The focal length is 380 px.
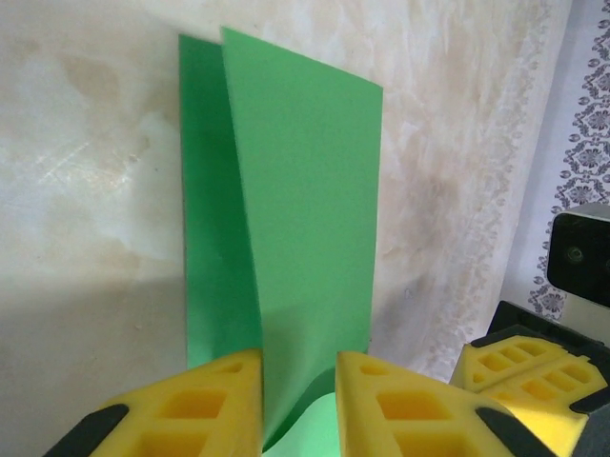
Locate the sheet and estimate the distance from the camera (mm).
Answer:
(296, 171), 104 mm

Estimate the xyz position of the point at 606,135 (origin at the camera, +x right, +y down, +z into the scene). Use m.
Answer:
(0.481, -0.150, 0.579)

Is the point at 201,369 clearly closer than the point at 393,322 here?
Yes

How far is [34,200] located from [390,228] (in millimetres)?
158

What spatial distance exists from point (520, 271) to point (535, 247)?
0.155ft

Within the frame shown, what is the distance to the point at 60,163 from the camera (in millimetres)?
68

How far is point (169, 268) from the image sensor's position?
92 millimetres

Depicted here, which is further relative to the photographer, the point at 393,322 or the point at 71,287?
the point at 393,322

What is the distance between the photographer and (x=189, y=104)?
0.282 ft

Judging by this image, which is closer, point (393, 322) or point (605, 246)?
point (605, 246)

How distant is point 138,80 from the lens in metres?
0.08

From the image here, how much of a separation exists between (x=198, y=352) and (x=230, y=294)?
1.8 centimetres

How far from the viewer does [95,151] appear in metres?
0.07

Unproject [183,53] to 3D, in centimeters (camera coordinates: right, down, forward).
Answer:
(-2.6, -4.0, 8.3)

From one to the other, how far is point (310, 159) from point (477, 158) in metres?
0.24

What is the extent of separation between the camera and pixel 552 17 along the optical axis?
1.488 ft

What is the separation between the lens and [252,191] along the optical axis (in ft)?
0.30

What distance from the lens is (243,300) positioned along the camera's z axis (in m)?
0.11
